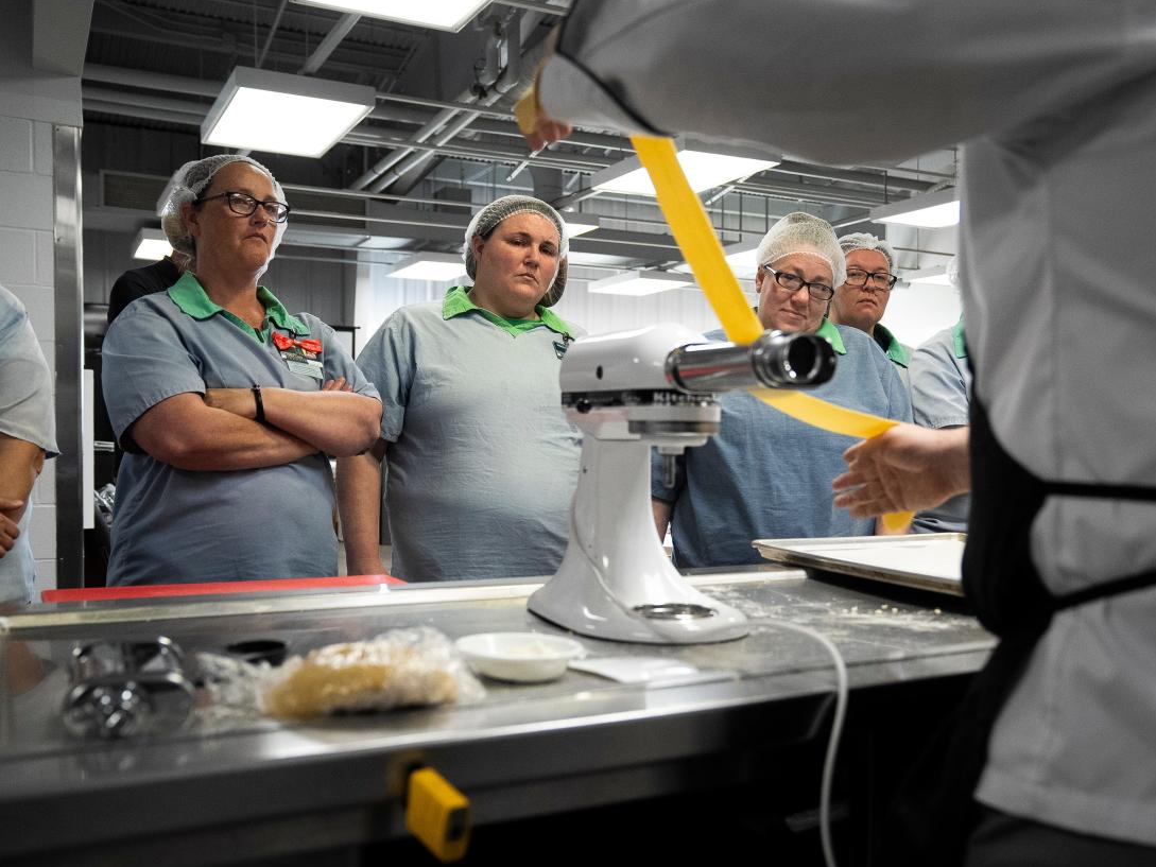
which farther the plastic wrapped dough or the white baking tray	the white baking tray
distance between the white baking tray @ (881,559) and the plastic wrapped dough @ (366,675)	96cm
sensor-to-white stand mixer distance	175cm
